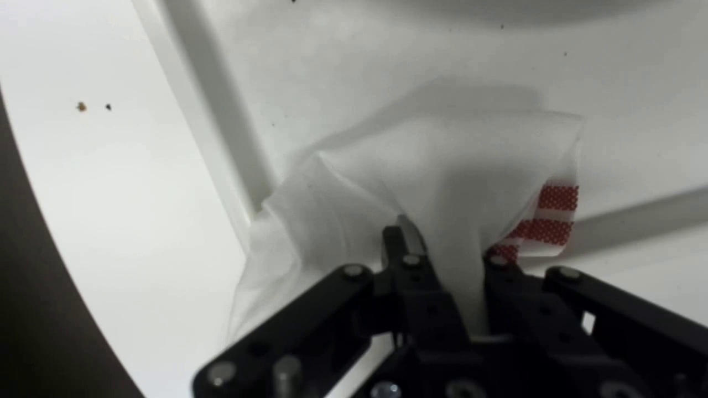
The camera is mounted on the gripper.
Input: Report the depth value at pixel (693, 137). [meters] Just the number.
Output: 0.179
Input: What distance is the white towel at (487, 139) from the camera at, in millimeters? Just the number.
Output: 152
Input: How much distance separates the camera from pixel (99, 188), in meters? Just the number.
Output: 0.220
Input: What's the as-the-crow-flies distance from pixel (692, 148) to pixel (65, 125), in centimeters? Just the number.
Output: 30.2
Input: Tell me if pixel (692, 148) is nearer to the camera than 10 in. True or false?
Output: True
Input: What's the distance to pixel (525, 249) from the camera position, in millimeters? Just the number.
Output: 164
